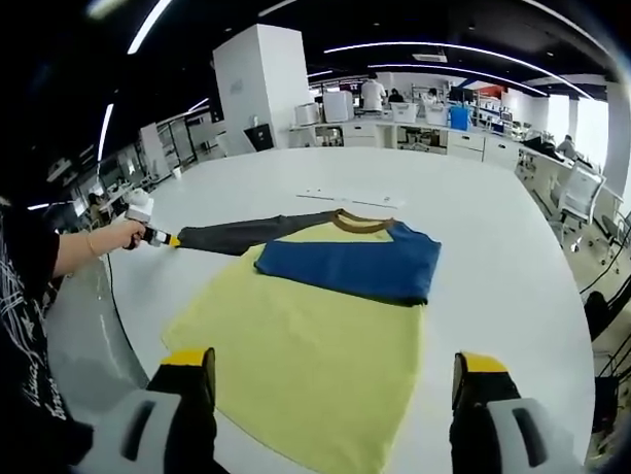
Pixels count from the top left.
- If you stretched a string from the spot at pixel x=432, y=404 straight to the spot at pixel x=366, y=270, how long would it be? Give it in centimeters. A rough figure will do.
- 22 cm
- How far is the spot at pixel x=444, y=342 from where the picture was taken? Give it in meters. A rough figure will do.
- 0.21 m
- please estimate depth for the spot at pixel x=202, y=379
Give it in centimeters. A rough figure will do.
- 7 cm
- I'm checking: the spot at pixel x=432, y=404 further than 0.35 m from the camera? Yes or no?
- no
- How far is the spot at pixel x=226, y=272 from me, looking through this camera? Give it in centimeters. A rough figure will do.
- 39 cm
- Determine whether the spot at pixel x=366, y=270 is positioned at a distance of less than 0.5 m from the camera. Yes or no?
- yes
